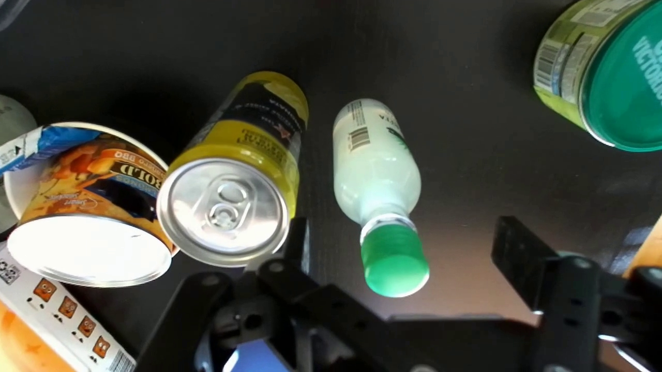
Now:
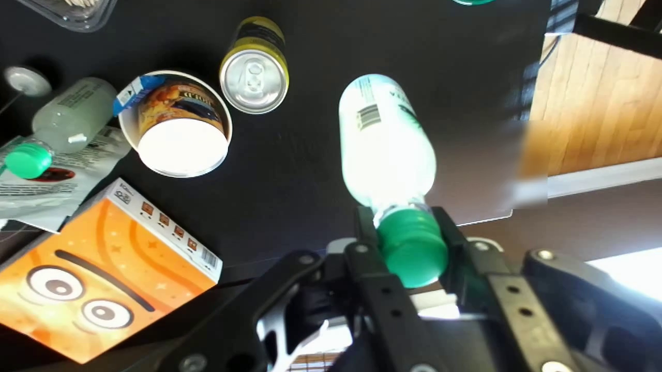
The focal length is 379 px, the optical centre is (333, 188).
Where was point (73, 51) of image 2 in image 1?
out of view
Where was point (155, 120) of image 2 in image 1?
[48, 207]
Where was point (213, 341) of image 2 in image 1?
on the gripper
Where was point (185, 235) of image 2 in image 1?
[95, 333]
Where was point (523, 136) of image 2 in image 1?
hidden
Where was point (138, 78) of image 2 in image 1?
[39, 131]
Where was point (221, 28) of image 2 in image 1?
[217, 75]
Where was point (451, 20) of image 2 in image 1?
[554, 150]
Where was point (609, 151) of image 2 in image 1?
hidden
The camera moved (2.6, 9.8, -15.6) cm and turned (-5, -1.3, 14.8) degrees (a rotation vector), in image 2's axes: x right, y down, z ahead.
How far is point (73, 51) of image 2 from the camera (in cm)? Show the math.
Match in image 1: out of view, so can't triangulate
Depth ≈ 41.7 cm
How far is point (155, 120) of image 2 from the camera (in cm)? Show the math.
Match in image 1: (48, 207)
Lens distortion: small
Corrected for the turn = (48, 207) rotated by (5, 1.3, -14.8) degrees = (73, 244)
Disparity in y = 244 − 120 = 124 px
Pixels from centre = 244 − 188 = 56 px
Depth = (focal length × move down − pixels from centre × move ahead) / disparity = (379 × 9.8 − 56 × (-15.6)) / 124 = (3714.2 − (-873.6)) / 124 = 4587.8 / 124 = 37.0 cm
